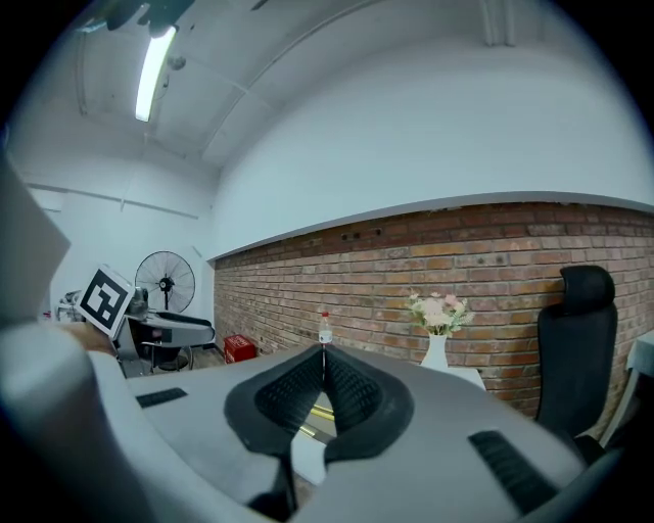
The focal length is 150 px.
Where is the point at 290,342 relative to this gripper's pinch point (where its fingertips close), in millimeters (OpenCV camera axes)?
(-247, 494, 873)

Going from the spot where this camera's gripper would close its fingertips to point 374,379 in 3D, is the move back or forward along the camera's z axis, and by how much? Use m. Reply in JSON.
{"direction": "back", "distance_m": 0.042}

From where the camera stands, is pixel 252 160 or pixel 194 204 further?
pixel 194 204

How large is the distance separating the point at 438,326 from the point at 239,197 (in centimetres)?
187.5

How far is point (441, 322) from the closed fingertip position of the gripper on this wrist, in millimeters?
441

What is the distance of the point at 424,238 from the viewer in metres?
0.603

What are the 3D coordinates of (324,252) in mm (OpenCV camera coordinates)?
(-19, -61, 901)

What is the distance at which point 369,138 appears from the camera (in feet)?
2.077

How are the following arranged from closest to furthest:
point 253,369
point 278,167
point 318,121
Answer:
point 253,369
point 318,121
point 278,167

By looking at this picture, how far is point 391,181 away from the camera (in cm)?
56.6

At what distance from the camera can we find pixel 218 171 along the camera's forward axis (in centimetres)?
223.1

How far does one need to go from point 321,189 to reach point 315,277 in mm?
503

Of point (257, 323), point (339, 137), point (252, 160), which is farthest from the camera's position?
point (252, 160)

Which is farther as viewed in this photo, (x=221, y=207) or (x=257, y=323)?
(x=221, y=207)

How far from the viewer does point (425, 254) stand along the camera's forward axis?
596mm

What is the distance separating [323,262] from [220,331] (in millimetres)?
1956

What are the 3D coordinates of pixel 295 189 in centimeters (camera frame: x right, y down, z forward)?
(-19.9, -46.2, 90.1)

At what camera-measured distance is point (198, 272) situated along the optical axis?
194.7 cm

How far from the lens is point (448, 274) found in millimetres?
535

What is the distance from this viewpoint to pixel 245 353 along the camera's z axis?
114.2 centimetres

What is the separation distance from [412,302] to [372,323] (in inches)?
10.91

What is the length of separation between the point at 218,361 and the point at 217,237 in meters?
1.617

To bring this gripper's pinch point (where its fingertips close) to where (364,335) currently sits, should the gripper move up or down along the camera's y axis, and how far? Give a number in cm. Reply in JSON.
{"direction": "down", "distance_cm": 30.2}

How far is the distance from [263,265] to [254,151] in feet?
4.313

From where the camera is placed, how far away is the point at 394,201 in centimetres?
55.7

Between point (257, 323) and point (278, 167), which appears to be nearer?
point (278, 167)

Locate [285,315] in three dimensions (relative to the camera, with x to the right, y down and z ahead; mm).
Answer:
(-296, 366, 1037)
